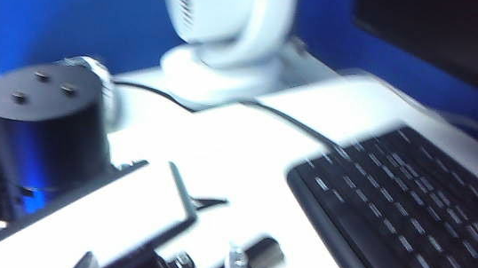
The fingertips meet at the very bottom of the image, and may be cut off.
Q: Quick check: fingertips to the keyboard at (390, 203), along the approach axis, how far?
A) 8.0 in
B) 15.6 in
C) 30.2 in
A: A
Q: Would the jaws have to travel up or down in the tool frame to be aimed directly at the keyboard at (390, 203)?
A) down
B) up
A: A
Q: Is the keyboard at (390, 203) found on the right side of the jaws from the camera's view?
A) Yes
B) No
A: A
